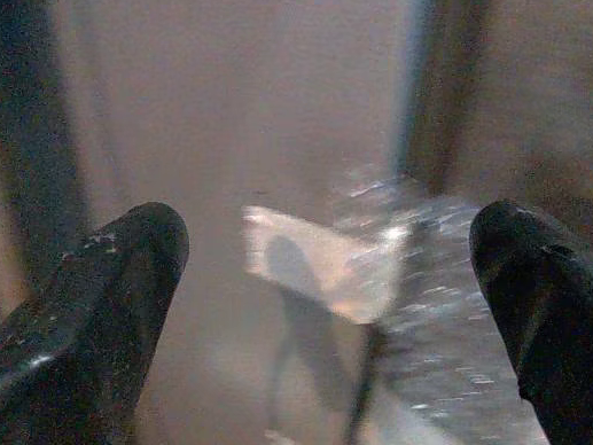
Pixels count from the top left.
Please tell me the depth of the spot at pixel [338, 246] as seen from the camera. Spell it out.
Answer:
Six inches.
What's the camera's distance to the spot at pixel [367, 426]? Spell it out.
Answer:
Eight inches.
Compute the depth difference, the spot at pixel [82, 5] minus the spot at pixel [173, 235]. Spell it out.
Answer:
Four inches.
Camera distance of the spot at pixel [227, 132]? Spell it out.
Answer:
Seven inches.
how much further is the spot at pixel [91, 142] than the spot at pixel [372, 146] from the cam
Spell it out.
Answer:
Four inches.
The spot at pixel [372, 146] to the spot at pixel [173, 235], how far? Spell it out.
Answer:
Three inches.
